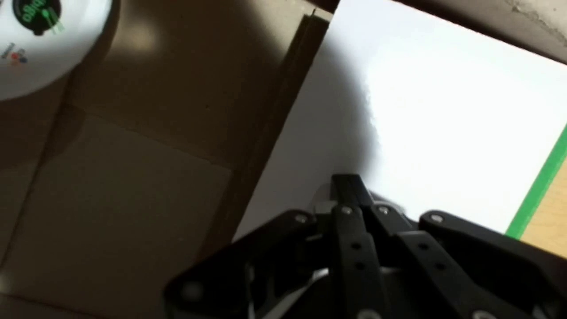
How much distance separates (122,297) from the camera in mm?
237

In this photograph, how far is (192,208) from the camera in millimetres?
232

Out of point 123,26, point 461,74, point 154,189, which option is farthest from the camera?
point 154,189

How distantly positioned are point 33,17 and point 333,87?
0.491ft

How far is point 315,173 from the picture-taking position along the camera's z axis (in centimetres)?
17.1

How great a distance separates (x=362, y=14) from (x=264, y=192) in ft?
0.34

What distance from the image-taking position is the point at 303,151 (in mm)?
169

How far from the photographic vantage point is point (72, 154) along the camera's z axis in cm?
20.9

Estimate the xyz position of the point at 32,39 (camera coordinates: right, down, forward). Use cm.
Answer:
(-12.3, -5.9, 15.8)

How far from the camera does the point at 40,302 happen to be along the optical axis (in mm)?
227

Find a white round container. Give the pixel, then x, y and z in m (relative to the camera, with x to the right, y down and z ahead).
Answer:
(52,44), at (-0.114, -0.057, 0.159)

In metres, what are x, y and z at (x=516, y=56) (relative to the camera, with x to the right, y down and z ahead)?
(0.118, -0.053, 0.166)

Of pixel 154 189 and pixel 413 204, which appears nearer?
pixel 413 204

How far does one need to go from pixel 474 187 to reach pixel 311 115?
96 millimetres

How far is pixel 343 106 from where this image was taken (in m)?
0.17

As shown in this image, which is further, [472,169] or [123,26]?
[123,26]

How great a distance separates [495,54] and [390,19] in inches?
2.25

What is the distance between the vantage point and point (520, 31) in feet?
0.52
